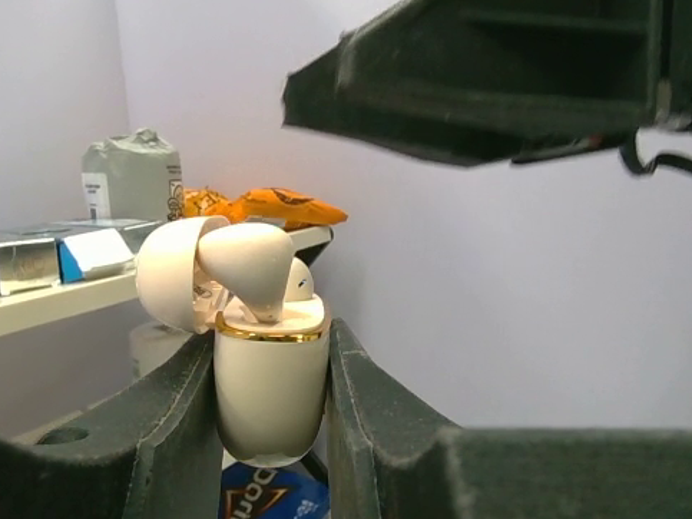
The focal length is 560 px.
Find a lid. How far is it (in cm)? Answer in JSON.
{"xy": [176, 291], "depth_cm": 10.1}
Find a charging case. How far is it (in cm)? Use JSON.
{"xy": [270, 366], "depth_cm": 11.0}
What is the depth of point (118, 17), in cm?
82.9
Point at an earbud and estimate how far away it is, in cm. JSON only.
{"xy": [247, 258], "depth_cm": 9.9}
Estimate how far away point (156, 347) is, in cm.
68.1
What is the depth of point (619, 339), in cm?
66.3
